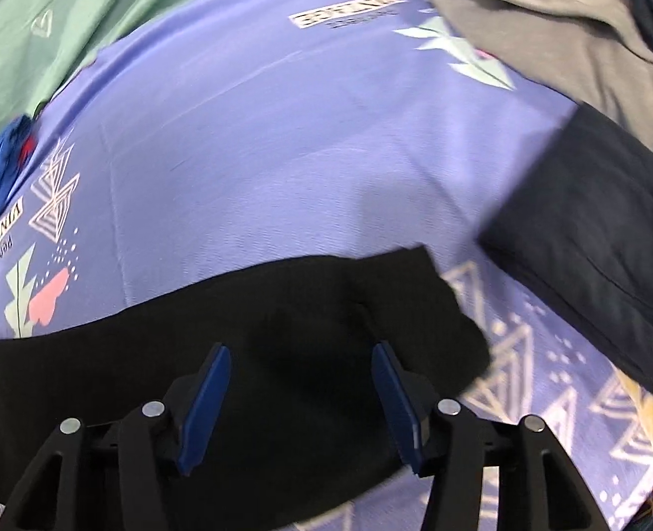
Operator: is the purple patterned sheet @ (283,120) closer than 60 centimetres to the camera
Write 1 for yes and 0 for no.
Robot: 1
Operator: Can you see the pants? Write 1 for yes and 0 for no.
Robot: 1
Operator: Please compare the surface at (233,180) and the surface at (358,317) and say which is nearer to the camera.
Robot: the surface at (358,317)
